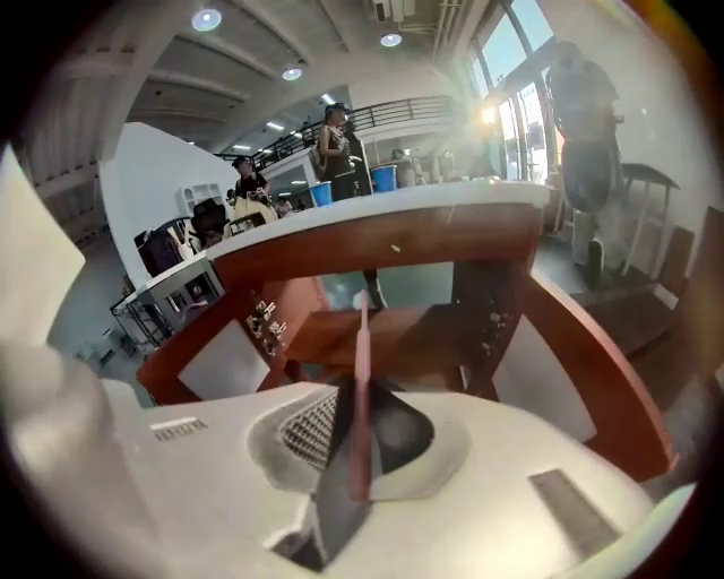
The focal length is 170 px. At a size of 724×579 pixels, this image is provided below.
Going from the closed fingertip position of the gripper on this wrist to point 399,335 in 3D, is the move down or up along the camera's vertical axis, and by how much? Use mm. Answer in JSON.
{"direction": "down", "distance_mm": 68}

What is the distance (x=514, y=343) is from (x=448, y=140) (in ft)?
21.251

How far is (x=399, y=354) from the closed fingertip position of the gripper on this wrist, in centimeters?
31.9

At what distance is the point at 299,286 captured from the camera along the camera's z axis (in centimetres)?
57.5

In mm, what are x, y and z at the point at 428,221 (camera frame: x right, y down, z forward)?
(75, -82, 187)

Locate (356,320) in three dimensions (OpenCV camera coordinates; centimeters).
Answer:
(-2.5, 9.6, 53.6)

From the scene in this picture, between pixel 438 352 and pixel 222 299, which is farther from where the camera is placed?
pixel 438 352

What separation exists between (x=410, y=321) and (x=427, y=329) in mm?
57

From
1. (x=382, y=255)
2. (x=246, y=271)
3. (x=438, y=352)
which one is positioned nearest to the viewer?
(x=382, y=255)

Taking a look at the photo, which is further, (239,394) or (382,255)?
(239,394)

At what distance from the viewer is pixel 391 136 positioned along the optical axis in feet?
13.715

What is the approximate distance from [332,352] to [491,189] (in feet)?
1.540

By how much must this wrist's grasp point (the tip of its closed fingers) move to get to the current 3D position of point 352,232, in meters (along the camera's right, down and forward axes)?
(-0.009, -0.128, 0.106)

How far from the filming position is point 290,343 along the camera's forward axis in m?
0.492

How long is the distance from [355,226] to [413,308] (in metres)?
0.388

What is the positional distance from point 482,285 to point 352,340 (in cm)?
34.9

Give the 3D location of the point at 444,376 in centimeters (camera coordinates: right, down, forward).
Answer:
(30.0, 32.4, 57.1)

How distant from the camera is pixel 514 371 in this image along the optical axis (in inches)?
7.54

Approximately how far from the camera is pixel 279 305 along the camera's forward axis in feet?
1.538

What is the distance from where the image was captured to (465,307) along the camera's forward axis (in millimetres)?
473

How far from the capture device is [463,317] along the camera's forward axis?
0.443m

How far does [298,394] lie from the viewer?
6.8cm

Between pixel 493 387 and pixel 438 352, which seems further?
pixel 438 352

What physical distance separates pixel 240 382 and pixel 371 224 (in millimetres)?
414

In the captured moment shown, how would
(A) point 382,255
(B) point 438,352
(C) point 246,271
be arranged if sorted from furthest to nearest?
(B) point 438,352 → (C) point 246,271 → (A) point 382,255

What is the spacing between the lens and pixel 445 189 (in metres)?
0.166

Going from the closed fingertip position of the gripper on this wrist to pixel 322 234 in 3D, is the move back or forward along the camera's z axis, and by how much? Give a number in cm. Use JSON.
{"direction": "forward", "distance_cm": 11.5}
